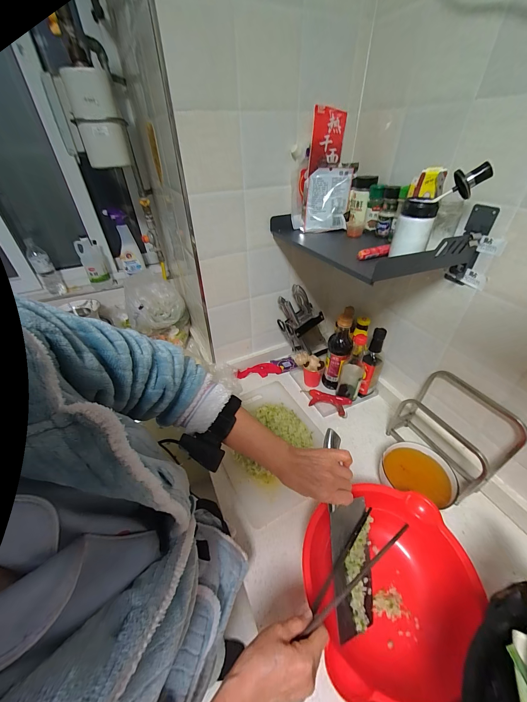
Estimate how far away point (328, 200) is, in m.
0.706
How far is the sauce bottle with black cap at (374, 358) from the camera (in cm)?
82.0
